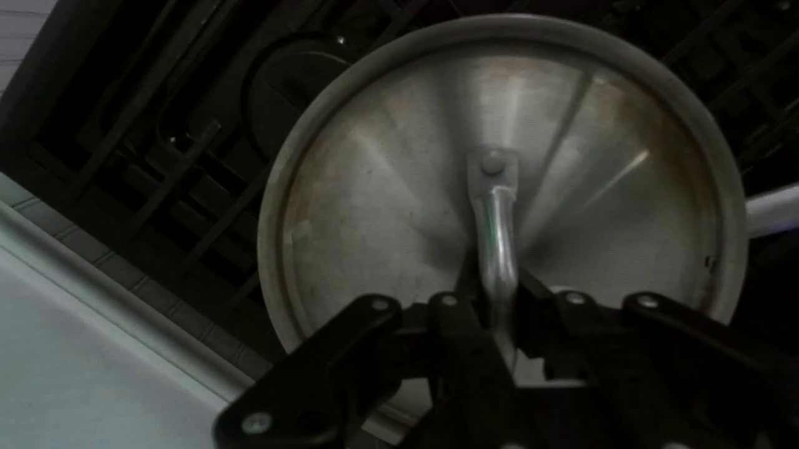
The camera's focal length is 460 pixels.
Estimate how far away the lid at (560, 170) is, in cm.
16.8
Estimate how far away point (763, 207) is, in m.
0.257
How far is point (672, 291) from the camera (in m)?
0.175
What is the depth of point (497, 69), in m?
0.162
